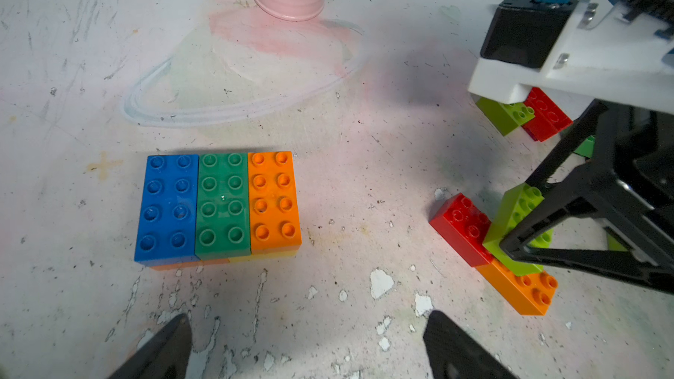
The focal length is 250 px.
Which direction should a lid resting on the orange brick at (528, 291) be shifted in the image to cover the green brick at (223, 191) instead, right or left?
left
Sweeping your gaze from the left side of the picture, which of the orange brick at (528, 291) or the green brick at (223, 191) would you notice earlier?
the green brick
